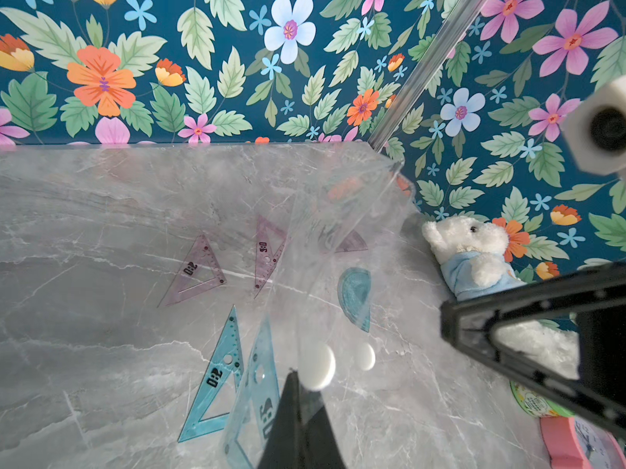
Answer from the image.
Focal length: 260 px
What's the camera's distance to point [452, 137]? [cm] A rough figure will do. Digits only. 60
For this image, determine the depth of the teal triangle ruler near [214, 378]. [cm] A rough figure will do. Digits only. 27
Point [183, 313] is how far from the camera? [cm] A rough figure will do. Digits only. 29
